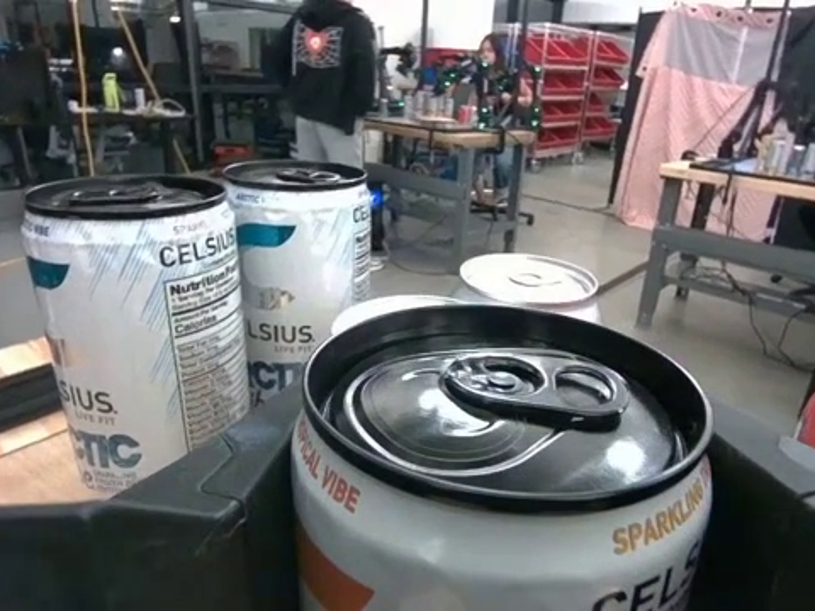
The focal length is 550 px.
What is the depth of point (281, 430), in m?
0.077
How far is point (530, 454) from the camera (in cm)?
6.4
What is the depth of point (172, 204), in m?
0.158
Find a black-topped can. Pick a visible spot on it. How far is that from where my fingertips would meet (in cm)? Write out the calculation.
Where the fingertips would meet: at (495, 394), depth: about 10.9 cm
Black-topped can: at (503, 433), depth: about 6.7 cm
Ahead = object depth - fingertip depth = 6.7 - 10.9 = -4.2 cm
Right of the fingertips: about -0.3 cm
Down from the fingertips: about -0.2 cm
Straight-line distance = sqrt(ahead^2 + right^2 + down^2) = sqrt((-4.2)^2 + (-0.3)^2 + (-0.2)^2) = 4.2 cm
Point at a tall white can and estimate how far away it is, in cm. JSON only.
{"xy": [129, 245], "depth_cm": 14.5}
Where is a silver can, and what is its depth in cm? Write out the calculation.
Location: (510, 279)
Edge pixels: (461, 271), (595, 293)
Span in the image = sqrt((595 - 461)^2 + (293 - 271)^2) = 136 px
True span: about 5.2 cm
Depth = focal length * true span / span in the image = 550 * 5.2 / 136 = 21.0 cm
